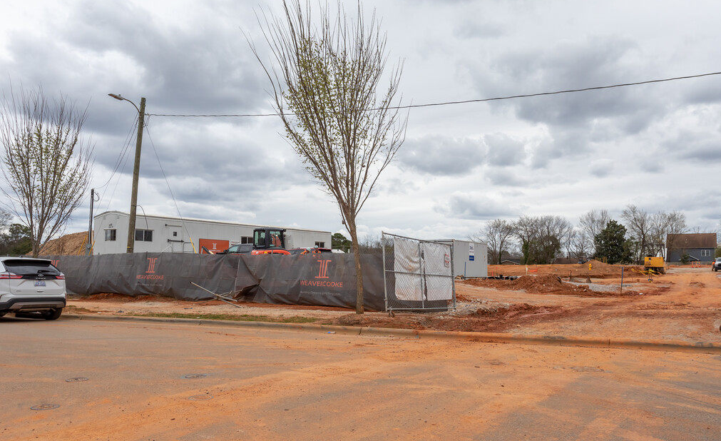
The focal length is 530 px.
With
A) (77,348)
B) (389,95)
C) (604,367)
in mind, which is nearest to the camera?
(604,367)

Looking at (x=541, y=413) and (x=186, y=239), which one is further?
(x=186, y=239)

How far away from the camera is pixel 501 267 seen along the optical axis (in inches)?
2464

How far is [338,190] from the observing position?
533 inches

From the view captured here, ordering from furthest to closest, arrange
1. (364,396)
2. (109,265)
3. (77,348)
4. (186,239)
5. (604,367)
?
(186,239) → (109,265) → (77,348) → (604,367) → (364,396)

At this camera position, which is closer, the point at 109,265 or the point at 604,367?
the point at 604,367

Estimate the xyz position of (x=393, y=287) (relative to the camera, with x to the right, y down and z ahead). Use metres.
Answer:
(0.92, 1.89, 14.81)

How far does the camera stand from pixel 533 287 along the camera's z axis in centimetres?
3005

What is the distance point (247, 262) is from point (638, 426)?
15850 mm

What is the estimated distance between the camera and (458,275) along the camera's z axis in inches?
1493

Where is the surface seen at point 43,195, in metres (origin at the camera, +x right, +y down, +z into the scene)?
(-12.25, -0.98, 20.49)

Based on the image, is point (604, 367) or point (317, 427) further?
point (604, 367)

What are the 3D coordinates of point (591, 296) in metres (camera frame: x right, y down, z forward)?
(11.13, 3.66, 25.42)

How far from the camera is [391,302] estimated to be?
1476 centimetres

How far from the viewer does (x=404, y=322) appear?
42.0 ft

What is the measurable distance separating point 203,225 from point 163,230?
9.78 feet

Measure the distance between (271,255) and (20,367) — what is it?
1129cm

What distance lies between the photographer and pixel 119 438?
14.9ft

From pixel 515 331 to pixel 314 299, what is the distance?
760cm

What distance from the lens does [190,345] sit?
1001 centimetres

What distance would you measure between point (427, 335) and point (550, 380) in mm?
4863

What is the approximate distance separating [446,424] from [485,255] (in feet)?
137

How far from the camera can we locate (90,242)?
4002 cm
